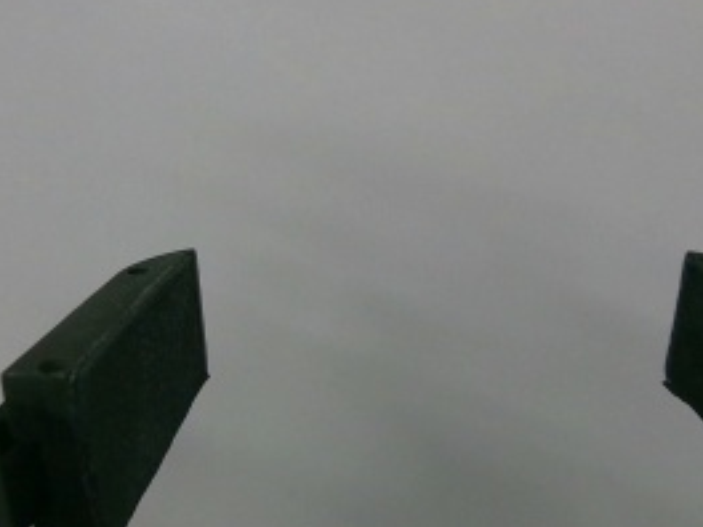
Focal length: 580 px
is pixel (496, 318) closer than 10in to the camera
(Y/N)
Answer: Y
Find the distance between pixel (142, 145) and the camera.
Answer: ~7.0in
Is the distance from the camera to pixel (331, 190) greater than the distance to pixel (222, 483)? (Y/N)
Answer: Y
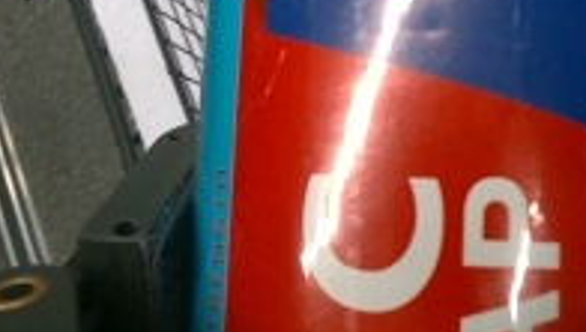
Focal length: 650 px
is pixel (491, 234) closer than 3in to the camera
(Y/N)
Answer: Y
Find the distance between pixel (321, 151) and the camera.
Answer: ~2.6in
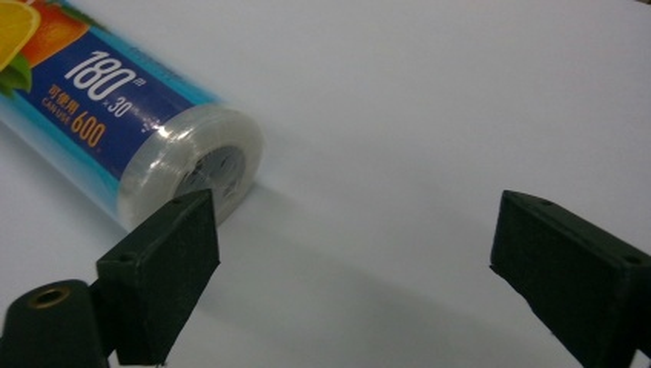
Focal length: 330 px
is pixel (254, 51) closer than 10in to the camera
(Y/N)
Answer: Y
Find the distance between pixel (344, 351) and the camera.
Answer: ~4.7in
